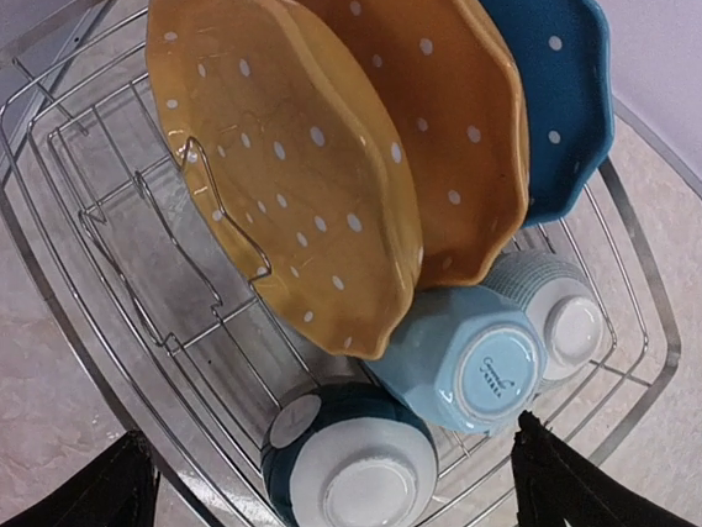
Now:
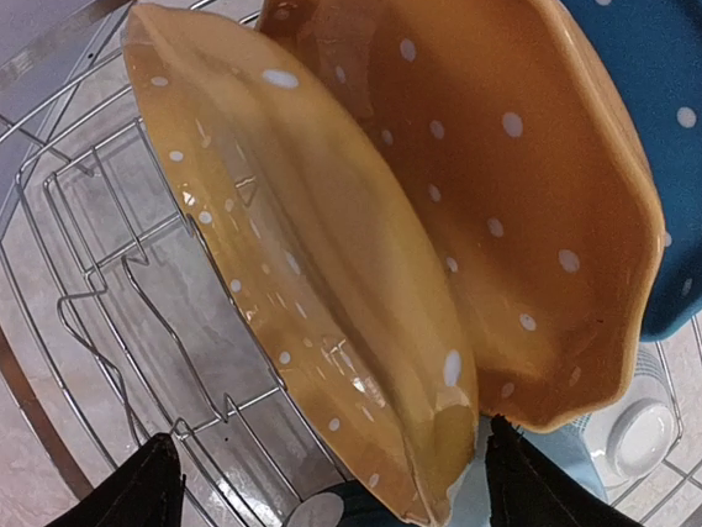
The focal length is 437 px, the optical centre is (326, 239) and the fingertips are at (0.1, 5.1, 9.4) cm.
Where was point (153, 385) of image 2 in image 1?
[143, 314]
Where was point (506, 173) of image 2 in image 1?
[427, 81]
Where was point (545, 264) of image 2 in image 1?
[459, 142]
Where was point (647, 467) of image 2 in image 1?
[586, 355]
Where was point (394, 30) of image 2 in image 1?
out of view
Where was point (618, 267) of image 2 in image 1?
[504, 127]
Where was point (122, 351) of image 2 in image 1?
[121, 281]
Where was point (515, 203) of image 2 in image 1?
[433, 102]
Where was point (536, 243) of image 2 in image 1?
[450, 128]
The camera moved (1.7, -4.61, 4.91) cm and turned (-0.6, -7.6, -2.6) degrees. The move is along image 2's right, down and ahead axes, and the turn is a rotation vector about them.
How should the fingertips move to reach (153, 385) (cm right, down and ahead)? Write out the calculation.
Match in image 1: (143, 314)
Lens distortion: too large to triangulate
Estimated depth: about 24.9 cm
Right of the camera: about -10.9 cm
Down from the camera: about 9.2 cm
From the fingertips = (right, down, depth) - fingertips = (-10.9, 9.2, 24.9) - (0.1, 5.1, 9.4) = (-11.0, 4.1, 15.5) cm
Is that point where the fingertips would close? no
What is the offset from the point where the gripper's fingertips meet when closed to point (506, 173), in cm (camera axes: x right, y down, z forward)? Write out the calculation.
Match in image 1: (427, 81)
Lens distortion: too large to triangulate
Estimated depth: about 11.0 cm
Right of the camera: about 4.8 cm
Down from the camera: about -1.8 cm
From the fingertips = (right, down, depth) - fingertips = (4.8, -1.8, 11.0) - (0.1, 5.1, 9.4) = (4.7, -6.9, 1.6) cm
Is that point where the fingertips would close? no
